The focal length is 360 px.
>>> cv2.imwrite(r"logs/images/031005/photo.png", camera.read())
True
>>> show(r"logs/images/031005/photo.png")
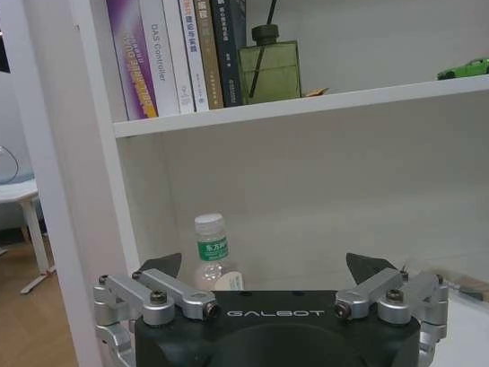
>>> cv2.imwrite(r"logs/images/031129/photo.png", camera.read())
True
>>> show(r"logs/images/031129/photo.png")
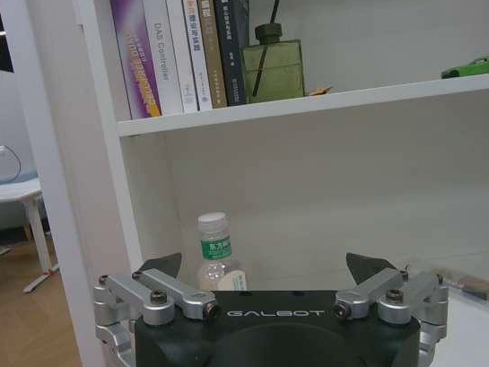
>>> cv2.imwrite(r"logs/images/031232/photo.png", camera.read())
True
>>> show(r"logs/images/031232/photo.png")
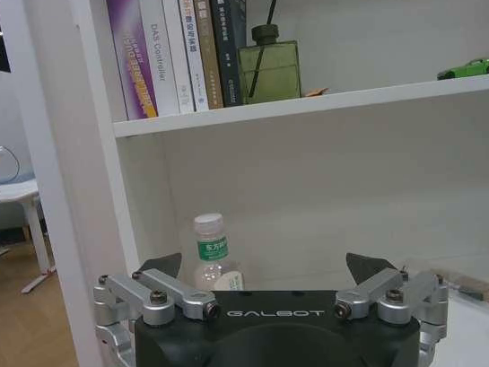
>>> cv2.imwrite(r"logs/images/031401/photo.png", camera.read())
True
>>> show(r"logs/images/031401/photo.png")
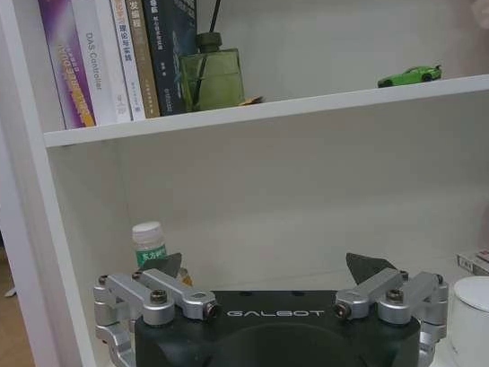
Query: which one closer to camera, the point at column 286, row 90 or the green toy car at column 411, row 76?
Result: Looks like the green toy car at column 411, row 76.
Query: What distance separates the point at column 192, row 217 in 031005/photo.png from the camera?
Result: 69.9 centimeters from the camera.
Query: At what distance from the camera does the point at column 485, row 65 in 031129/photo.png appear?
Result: Around 46.6 centimeters.
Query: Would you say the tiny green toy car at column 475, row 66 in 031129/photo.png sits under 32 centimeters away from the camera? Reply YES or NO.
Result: NO.
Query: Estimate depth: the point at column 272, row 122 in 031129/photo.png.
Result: 66.6 centimeters from the camera.
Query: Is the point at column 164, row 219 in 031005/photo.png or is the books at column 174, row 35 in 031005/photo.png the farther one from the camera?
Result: That's the point at column 164, row 219 in 031005/photo.png.
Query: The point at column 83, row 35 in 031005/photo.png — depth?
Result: Depth: 41.0 centimeters.
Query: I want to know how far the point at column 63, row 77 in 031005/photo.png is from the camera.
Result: It's about 65.7 centimeters away.
